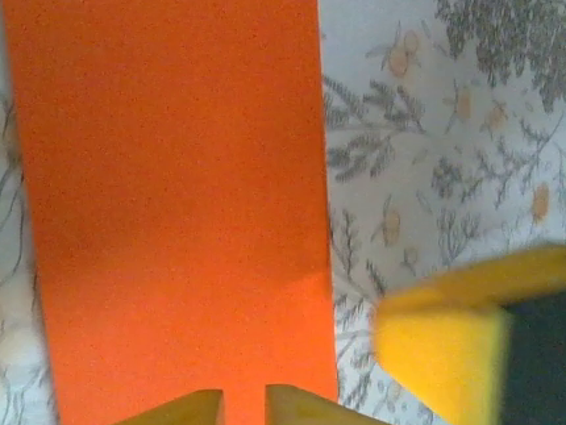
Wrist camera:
The estimated depth of the spot at [399, 298] from the camera is 16.7 centimetres.
The depth offset of the spot at [365, 240] relative to the spot at [91, 117] is 7.1 centimetres.
Measured from the camera, the spot at [448, 291] is 15.4 centimetres away.
Straight-line distance, the spot at [91, 117] to the spot at [365, 240]: 11.0 centimetres.
Of the spot at [161, 257] and the spot at [266, 316], the one nearer the lens is the spot at [161, 257].
The spot at [34, 80] is at a depth of 11.2 centimetres.
